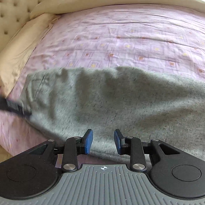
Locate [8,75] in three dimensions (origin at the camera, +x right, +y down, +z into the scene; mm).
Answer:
(-475, -143, 447)

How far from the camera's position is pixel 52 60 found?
1.314ft

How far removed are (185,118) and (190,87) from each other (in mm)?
66

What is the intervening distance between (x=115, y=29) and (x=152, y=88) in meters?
0.285

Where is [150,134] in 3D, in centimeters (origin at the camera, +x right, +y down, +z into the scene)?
(8.5, 5.7, 19.4)

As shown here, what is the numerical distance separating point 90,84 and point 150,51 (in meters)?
0.187

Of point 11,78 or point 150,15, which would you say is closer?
point 150,15

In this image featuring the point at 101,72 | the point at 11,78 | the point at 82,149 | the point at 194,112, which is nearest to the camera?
the point at 82,149

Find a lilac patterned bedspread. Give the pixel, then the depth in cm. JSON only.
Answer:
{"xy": [136, 39], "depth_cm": 31.6}

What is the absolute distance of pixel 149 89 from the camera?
217mm

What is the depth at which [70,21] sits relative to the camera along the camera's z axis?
20.51 inches

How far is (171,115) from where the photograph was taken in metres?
0.191

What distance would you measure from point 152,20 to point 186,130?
1.306 ft

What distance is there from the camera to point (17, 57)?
479 millimetres

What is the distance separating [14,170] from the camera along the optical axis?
0.142ft

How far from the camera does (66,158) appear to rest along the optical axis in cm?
6.4

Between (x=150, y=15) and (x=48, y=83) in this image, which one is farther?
(x=150, y=15)

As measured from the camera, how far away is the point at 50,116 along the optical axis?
272mm
